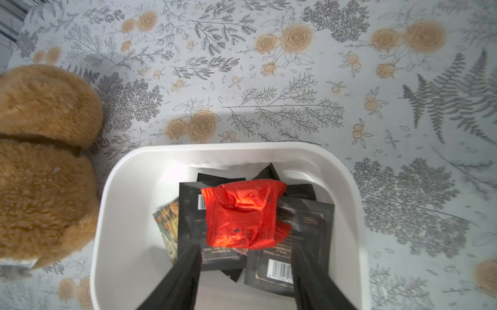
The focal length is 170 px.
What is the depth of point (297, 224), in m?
0.177
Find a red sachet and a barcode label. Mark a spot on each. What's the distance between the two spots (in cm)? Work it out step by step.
Red sachet: pixel (240, 203), depth: about 17.2 cm
Barcode label: pixel (278, 269), depth: about 17.2 cm
Difference in the image plane: about 7.1 cm
Depth difference = 17.2 - 17.2 = 0.0 cm
Total distance = sqrt(difference in the image plane^2 + depth difference^2) = sqrt(7.1^2 + 0.0^2) = 7.1 cm
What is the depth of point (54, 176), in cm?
19.2
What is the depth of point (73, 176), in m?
0.208
